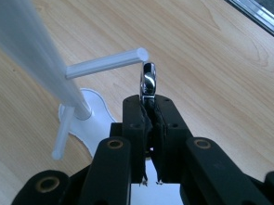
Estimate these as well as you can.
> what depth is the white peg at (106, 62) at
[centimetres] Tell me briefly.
It's about 11.3 cm away.
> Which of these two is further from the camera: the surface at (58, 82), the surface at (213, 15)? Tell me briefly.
The surface at (213, 15) sits farther back.
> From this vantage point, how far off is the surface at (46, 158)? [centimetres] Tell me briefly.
23.7 cm.
